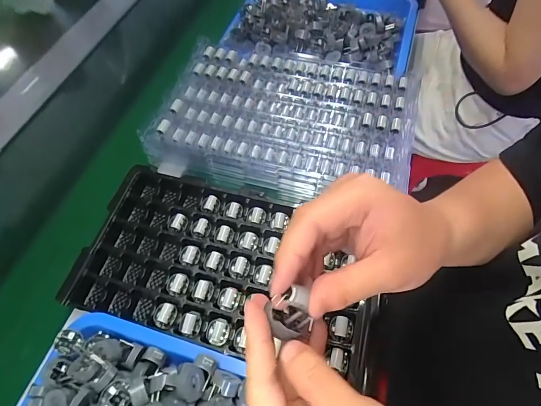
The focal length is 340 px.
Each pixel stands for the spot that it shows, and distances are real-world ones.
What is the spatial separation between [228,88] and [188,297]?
32.3 cm

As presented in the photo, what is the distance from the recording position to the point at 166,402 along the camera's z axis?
1.033ft

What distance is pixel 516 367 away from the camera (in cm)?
26.1

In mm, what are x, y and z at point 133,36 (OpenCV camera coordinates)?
(-635, -774, 1561)

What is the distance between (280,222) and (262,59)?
282 millimetres

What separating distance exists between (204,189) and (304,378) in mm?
314

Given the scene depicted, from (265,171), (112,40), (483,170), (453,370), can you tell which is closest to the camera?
(453,370)

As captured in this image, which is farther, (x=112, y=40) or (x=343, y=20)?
(x=112, y=40)

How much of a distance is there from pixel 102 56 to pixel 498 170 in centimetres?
176.4

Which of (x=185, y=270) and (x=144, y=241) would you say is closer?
(x=185, y=270)

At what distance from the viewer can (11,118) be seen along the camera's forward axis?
1616 mm

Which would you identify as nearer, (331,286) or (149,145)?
(331,286)

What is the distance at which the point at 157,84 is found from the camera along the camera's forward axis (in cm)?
195.4

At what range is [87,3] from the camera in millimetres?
1241

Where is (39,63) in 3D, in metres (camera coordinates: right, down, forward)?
(-0.992, -0.599, 1.440)

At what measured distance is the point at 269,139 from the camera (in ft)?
1.533

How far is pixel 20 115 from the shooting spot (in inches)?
65.05

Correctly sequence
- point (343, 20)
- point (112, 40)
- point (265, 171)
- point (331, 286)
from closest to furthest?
point (331, 286), point (265, 171), point (343, 20), point (112, 40)

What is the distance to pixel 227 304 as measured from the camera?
388 mm

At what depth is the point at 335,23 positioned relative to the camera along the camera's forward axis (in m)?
0.577

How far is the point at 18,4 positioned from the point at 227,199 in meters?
1.580

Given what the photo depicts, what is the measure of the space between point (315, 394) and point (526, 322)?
7.16 inches

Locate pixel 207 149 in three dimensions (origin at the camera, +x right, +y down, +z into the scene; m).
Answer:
(-0.089, -0.075, 0.473)
